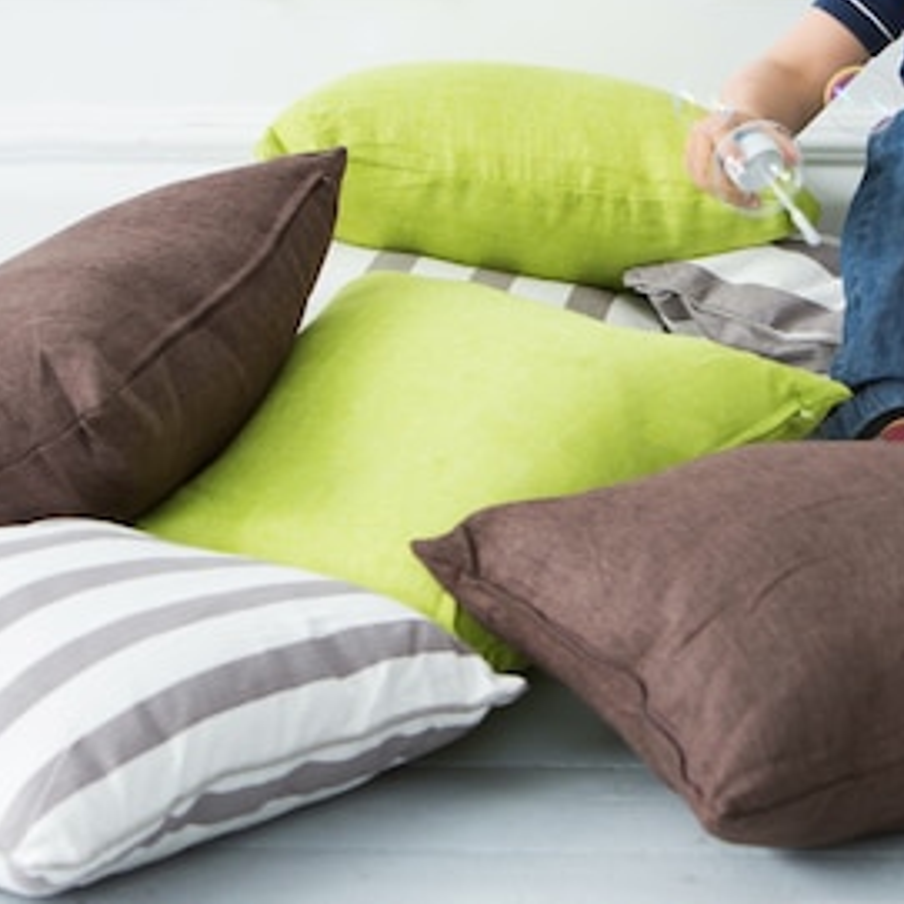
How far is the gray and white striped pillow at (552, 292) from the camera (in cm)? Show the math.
Edges: (309, 301), (649, 308)
True size ~ 26.7 cm
Apparent size = sqrt((649 - 309)**2 + (308 - 301)**2) = 340 px
Focal length ~ 4410 px
Distance = focal length * true size / apparent size = 4410 * 26.7 / 340 = 346.3 cm
